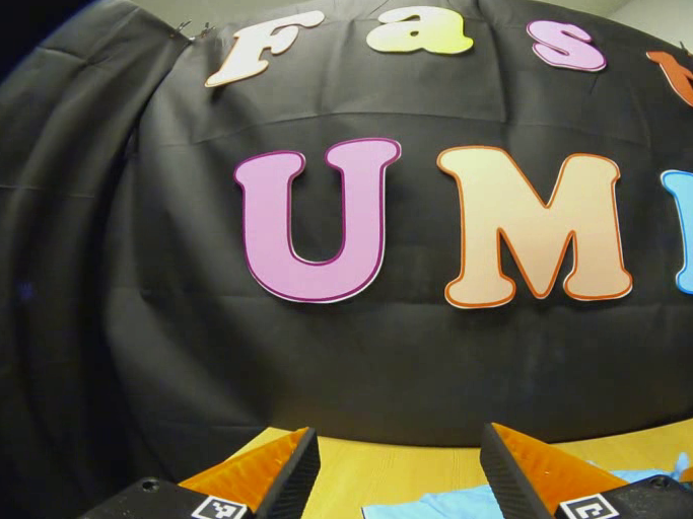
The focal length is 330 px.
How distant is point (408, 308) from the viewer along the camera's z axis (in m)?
0.509

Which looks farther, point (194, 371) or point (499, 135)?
point (194, 371)

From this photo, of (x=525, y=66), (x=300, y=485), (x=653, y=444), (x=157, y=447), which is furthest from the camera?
(x=157, y=447)

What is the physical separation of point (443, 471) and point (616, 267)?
493 mm

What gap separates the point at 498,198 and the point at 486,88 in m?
0.287

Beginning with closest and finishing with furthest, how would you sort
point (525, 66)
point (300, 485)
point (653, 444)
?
point (300, 485), point (653, 444), point (525, 66)

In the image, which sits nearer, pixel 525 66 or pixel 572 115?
pixel 572 115

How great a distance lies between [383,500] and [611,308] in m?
0.513

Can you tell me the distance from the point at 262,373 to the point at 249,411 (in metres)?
0.119

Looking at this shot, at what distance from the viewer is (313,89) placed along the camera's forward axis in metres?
0.622

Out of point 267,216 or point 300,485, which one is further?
point 267,216

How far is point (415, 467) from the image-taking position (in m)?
0.433

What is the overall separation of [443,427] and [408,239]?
386 millimetres

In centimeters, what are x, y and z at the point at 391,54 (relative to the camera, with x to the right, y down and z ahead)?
(7.2, -53.7, 59.7)

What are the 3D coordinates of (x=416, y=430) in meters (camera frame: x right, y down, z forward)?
(0.118, 0.355, 0.507)

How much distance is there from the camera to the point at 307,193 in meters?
0.576

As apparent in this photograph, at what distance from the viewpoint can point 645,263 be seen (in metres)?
0.380

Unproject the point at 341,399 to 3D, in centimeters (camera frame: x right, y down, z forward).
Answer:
(-1.7, 29.3, 54.9)

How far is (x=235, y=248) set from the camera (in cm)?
61.1

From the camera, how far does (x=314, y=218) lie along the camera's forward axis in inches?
22.45

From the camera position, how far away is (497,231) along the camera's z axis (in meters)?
0.471

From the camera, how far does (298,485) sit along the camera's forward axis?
98 millimetres

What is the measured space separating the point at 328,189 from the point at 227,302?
0.314 meters
